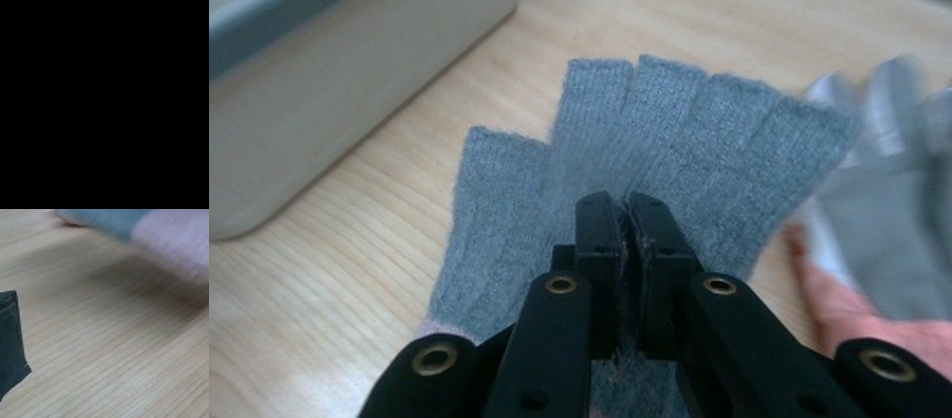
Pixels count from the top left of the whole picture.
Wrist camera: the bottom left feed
- the held glove at (x=149, y=209) depth (from camera): 19 cm.
- distance camera to the spot at pixel (x=94, y=209): 20 cm.
- Distance (the spot at pixel (x=197, y=380), the held glove at (x=149, y=209)): 10 cm.
- the spot at pixel (x=152, y=388) distance from viewpoint: 17 cm.
- range offset the spot at pixel (x=141, y=330) behind the spot at pixel (x=197, y=380): 4 cm.
- the spot at pixel (x=22, y=371) z distance from camera: 9 cm.
